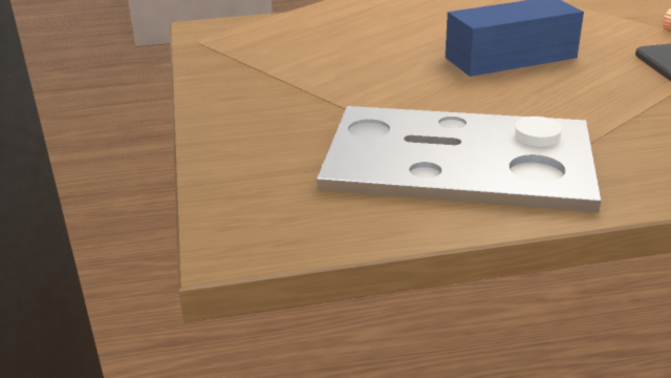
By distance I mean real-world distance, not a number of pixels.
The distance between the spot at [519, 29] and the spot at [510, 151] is 19 centimeters.
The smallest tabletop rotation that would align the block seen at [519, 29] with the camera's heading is 71 deg.
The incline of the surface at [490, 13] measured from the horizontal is 0 deg.
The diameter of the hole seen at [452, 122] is 2 centimeters.
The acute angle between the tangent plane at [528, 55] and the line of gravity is 0 deg.
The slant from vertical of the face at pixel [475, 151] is 90 deg.
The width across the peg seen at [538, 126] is 4 centimeters.
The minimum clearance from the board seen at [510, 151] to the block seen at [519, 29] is 10 centimeters.
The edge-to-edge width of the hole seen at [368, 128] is 3 centimeters.
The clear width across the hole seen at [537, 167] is 4 centimeters.
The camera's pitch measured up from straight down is 59 deg.
